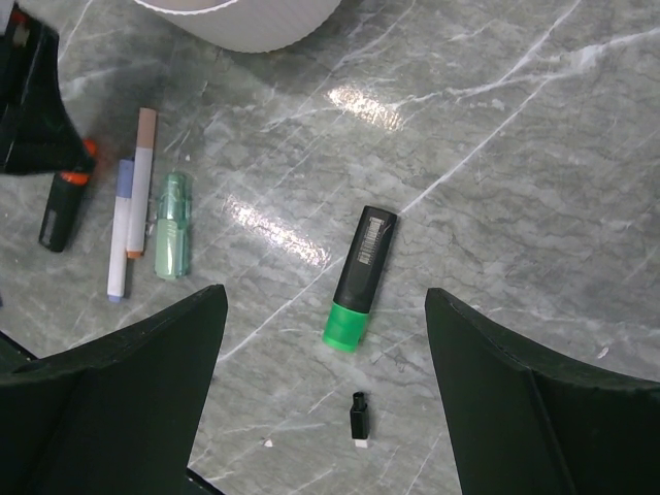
Tell which is farther away: the green highlighter at (369,246) or the white bowl. Answer: green highlighter
How wide is the green highlighter at (369,246), for grasping purposes, in cm? Leave out the unit. Answer: 2.6
Compute the depth of the white pen at (147,116) in camera coordinates. Measure in cm. Leave out the unit. Answer: 31.7
